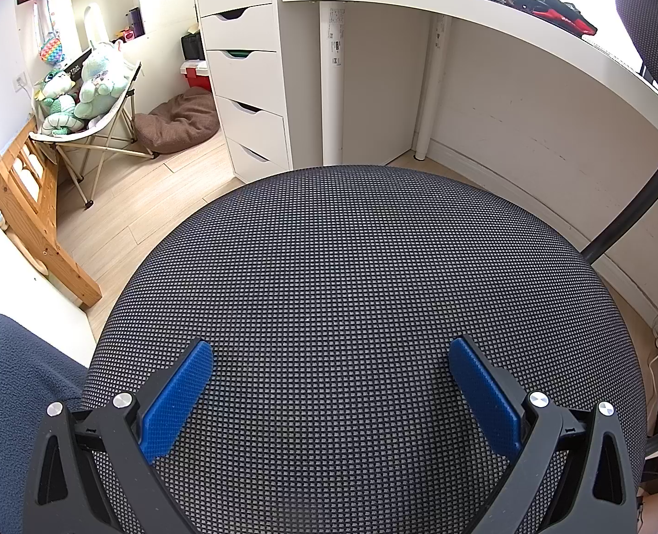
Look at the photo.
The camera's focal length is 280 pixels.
**Question:** If you stretched a string from point (417, 231) straight to point (372, 78), how long would it be? A rough figure will do.
**Answer:** approx. 615 mm

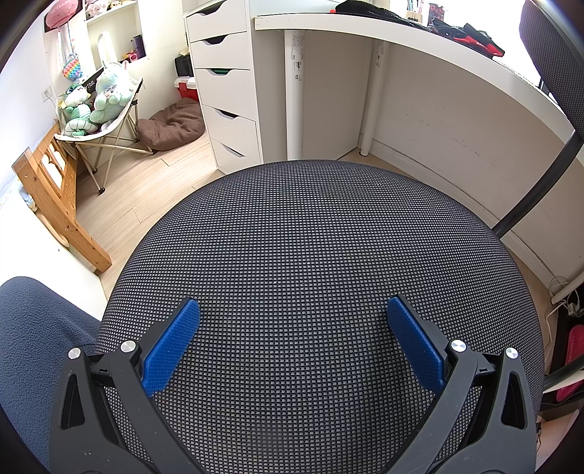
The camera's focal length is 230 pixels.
**Question:** If you stretched a string from point (329, 104) straight to point (345, 100), how long would it be? A rough figure will do.
**Answer:** approx. 87 mm

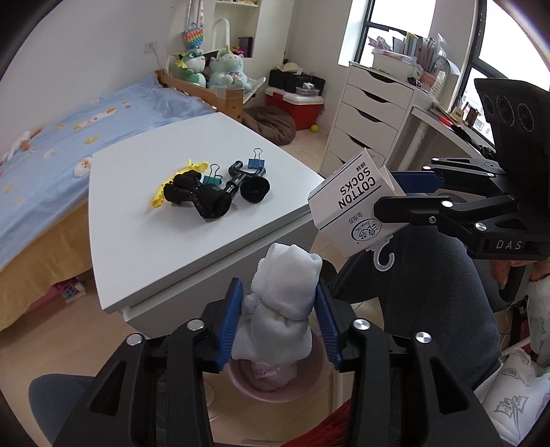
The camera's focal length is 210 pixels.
**Question:** If you stretched a string from point (319, 128) straight to point (456, 242), how long would it be? A rough figure will do.
**Answer:** approx. 1730 mm

